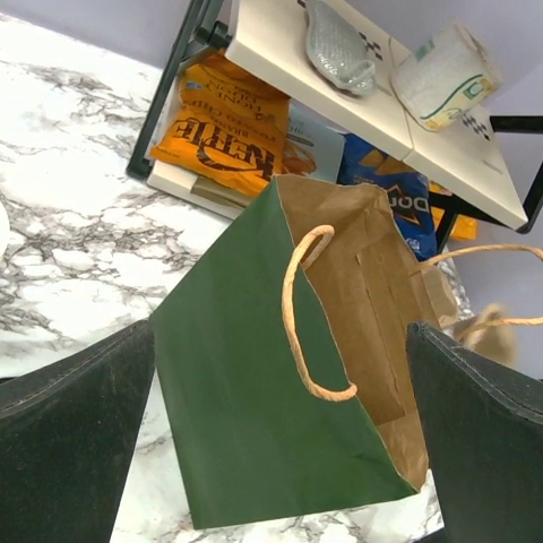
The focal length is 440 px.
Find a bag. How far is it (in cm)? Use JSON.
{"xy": [275, 396], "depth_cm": 30.5}
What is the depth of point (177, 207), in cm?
57.0
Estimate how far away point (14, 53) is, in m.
0.531
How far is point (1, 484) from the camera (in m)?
0.073
